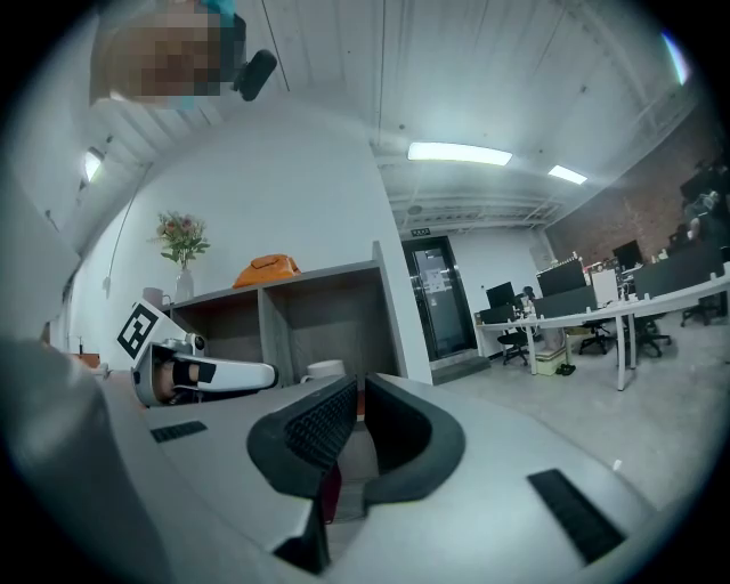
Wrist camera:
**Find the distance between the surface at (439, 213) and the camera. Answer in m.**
2.83

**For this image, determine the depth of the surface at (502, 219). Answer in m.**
3.02

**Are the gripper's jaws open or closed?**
The gripper's jaws are slightly open, with a narrow gap between them.

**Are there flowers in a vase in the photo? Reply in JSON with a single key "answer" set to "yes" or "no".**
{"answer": "yes"}

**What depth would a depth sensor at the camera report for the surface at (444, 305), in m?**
3.09

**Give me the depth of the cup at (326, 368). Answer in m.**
0.34

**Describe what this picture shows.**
A fisheye view over a gripper's dark jaws shows a white-walled office with a grey shelf unit, another handheld gripper device on the left, and desks with monitors on the right.

